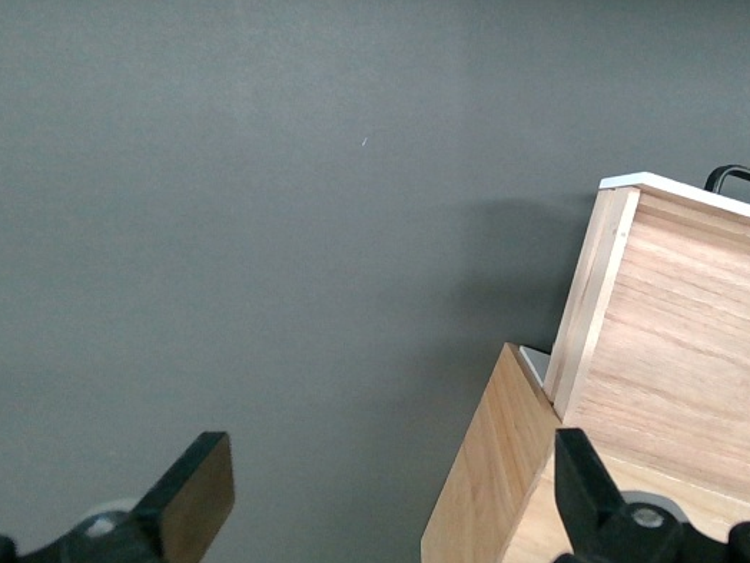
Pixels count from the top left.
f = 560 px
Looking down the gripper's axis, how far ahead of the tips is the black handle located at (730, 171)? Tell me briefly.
Approx. 29.1cm.
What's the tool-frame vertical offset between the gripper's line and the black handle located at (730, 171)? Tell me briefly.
Moving 10.6cm up aligns it.
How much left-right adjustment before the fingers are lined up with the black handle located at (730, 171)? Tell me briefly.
25.1cm to the right, more or less.
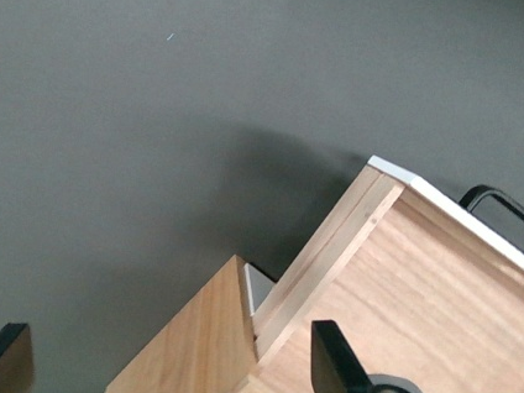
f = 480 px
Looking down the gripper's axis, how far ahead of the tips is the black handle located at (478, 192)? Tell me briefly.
Approx. 23.9cm.
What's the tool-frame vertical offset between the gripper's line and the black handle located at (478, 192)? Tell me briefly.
Moving 2.5cm up aligns it.
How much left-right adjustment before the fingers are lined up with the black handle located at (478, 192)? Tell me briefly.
24.1cm to the right, more or less.
